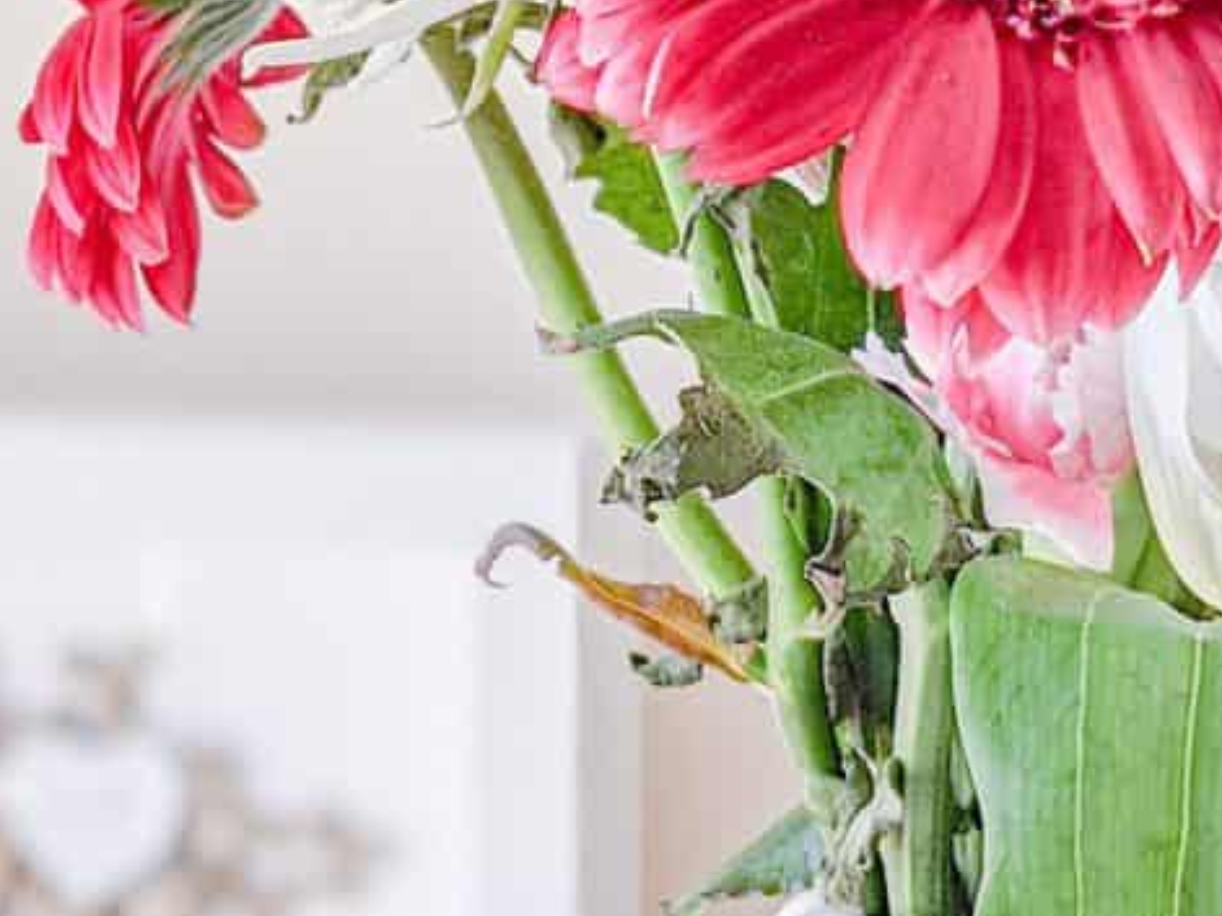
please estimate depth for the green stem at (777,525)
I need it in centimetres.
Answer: 48.9 cm
